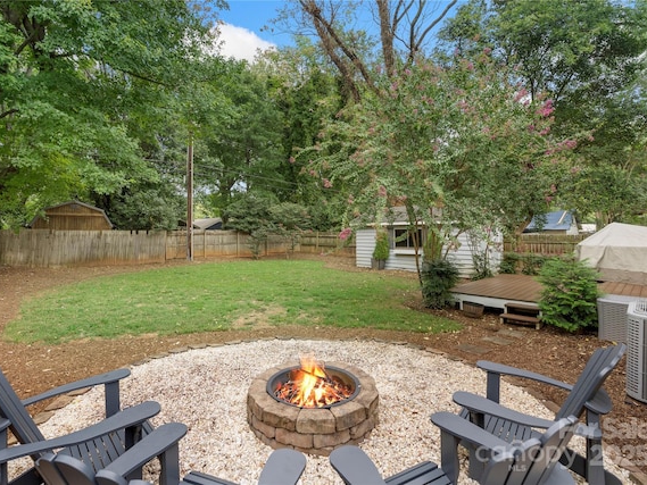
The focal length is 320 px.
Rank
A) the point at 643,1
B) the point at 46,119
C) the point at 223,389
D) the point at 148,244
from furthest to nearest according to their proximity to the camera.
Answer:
the point at 148,244 → the point at 643,1 → the point at 46,119 → the point at 223,389

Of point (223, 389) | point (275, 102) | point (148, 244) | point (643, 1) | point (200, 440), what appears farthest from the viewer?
point (275, 102)

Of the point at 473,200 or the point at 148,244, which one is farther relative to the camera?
the point at 148,244

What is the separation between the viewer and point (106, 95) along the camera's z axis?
781cm

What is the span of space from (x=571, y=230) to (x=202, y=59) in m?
26.6

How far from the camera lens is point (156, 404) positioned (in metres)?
1.92

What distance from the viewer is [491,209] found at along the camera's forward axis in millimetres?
5206

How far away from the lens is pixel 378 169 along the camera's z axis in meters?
5.11

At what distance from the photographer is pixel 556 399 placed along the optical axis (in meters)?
3.13

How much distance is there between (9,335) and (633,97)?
16749mm

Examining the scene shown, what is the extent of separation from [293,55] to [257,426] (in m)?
13.0

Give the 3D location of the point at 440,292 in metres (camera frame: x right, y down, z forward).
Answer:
(2.37, 1.02, 6.52)

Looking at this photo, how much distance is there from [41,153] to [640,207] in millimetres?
18524

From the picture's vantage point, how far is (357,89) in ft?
25.6

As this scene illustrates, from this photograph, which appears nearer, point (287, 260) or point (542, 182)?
point (542, 182)

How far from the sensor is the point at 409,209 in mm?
5458

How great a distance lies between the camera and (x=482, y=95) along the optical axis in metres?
4.86

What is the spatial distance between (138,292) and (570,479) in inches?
326

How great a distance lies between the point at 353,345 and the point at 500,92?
443 centimetres

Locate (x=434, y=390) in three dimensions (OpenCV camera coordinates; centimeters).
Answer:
(110, 146, 317)

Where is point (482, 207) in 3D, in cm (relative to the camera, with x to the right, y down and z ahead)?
(245, -54, 499)

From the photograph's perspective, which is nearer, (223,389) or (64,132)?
(223,389)

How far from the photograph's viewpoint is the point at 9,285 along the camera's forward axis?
25.2 feet
